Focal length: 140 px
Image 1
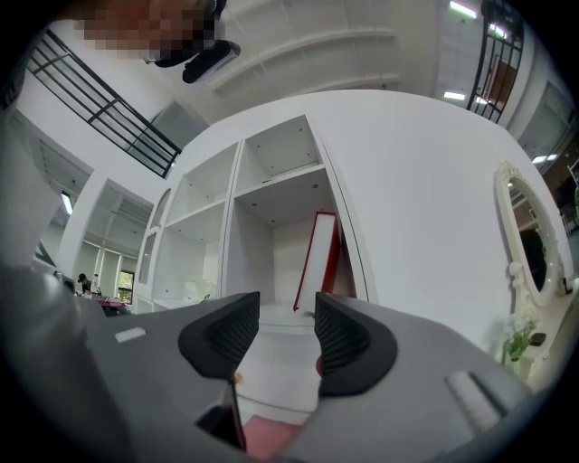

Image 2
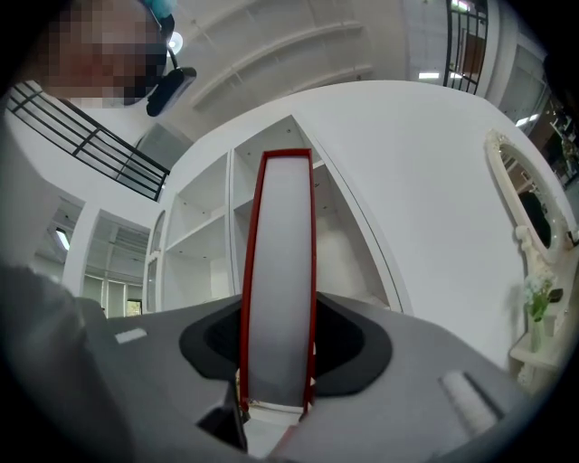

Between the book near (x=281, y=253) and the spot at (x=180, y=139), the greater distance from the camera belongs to the spot at (x=180, y=139).
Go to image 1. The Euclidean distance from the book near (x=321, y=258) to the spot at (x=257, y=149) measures 53 centimeters.
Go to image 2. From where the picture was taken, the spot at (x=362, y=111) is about 59 centimeters away.
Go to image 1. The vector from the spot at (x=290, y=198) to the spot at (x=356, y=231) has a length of 22 centimeters.
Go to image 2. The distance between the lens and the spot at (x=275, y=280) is 7 centimeters.
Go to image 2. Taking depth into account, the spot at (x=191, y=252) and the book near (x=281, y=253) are 62 centimeters apart.
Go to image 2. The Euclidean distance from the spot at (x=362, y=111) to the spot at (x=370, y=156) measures 41 centimeters.
